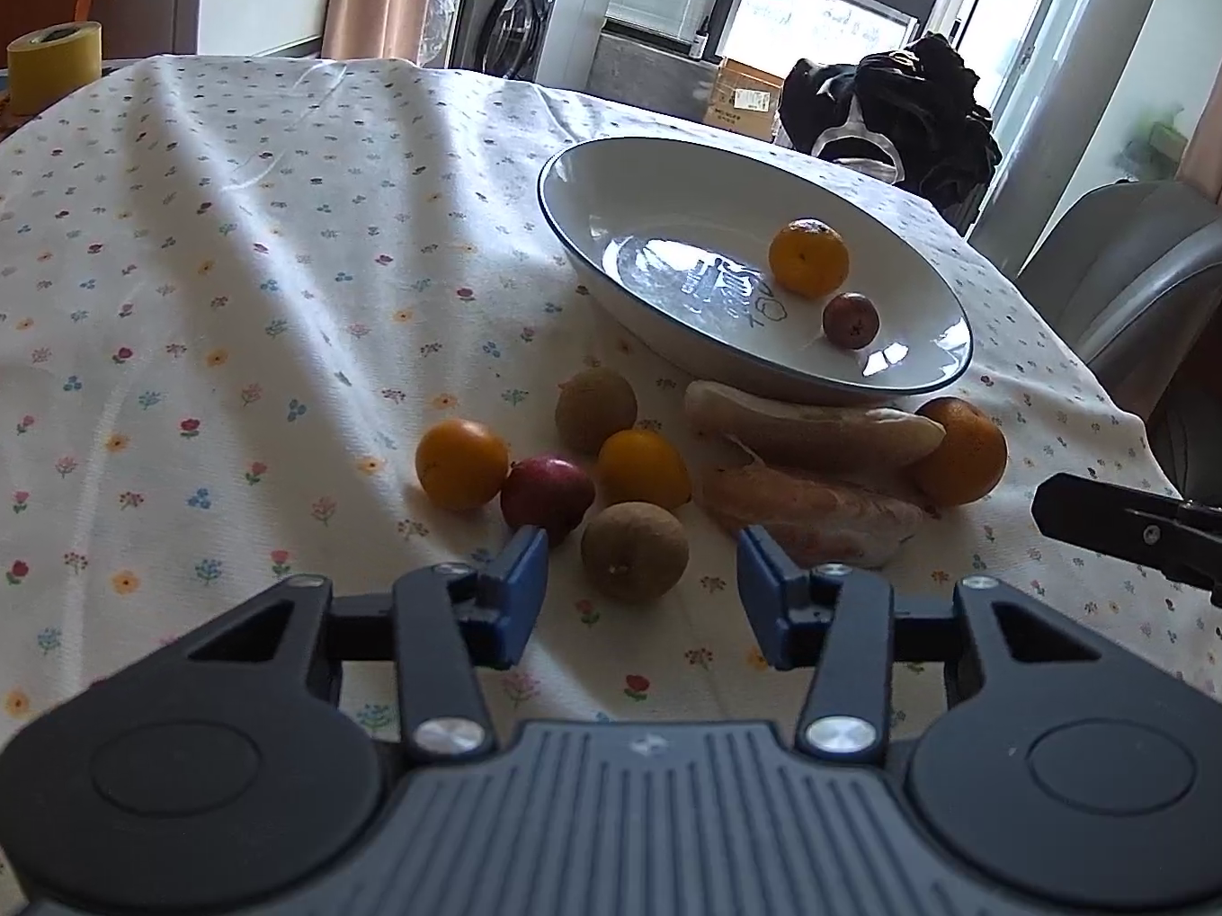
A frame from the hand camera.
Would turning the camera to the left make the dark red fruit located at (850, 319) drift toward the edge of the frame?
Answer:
yes
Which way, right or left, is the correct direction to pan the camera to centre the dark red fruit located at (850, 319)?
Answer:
right
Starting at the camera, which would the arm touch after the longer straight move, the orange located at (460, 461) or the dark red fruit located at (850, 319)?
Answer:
the dark red fruit
